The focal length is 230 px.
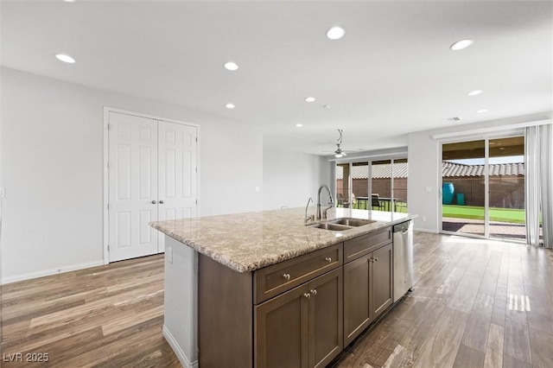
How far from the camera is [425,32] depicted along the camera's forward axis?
2.07m

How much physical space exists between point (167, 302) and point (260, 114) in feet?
12.0

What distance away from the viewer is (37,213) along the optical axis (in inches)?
116

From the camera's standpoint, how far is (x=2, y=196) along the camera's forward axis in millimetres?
2719

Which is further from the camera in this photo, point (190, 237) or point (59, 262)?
point (59, 262)

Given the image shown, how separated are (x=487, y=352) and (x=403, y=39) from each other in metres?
2.66

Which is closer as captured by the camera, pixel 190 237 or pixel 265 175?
pixel 190 237

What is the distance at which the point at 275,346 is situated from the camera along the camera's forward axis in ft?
3.73

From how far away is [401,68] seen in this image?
272 centimetres

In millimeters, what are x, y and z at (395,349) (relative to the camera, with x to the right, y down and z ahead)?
(875, 1219, 1699)

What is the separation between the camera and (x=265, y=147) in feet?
27.7

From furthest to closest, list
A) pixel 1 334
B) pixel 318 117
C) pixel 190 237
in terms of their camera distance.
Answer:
pixel 318 117, pixel 1 334, pixel 190 237

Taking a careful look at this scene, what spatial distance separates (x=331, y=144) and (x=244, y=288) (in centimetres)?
734

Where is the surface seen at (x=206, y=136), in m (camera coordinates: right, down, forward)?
(-1.39, -0.93, 4.54)

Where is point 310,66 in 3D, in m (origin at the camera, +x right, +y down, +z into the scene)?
(0.40, -1.38, 2.71)

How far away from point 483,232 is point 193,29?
665cm

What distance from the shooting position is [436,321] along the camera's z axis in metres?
2.05

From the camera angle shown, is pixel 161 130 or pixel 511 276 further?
pixel 161 130

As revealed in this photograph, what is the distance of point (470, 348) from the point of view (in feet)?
5.63

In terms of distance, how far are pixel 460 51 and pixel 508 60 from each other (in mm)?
674

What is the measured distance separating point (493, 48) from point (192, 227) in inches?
132

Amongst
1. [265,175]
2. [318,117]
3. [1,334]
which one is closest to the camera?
[1,334]

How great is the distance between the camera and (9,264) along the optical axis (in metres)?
2.79
